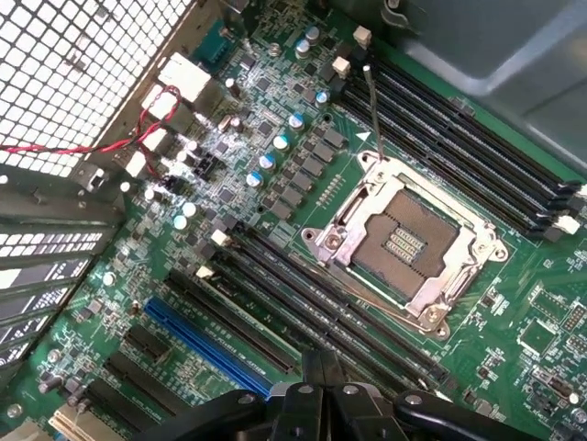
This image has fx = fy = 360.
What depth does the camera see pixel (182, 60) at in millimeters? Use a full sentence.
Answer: The camera is separated from pixel (182, 60) by 189 millimetres.
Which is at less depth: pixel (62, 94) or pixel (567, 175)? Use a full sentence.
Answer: Between pixel (62, 94) and pixel (567, 175), the one that comes first in depth is pixel (62, 94).
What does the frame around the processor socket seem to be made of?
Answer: It seems to be made of shiny metal.
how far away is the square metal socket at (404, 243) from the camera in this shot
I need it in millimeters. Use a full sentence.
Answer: The square metal socket at (404, 243) lies at roughly 209 millimetres from the camera.
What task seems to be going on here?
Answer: A robot or hand-held gripper seems to be working on the inside of a computer, perhaps to fit or remove parts.
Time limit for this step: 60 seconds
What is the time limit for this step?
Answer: 60 seconds
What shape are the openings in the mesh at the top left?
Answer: Roughly diamond-shaped
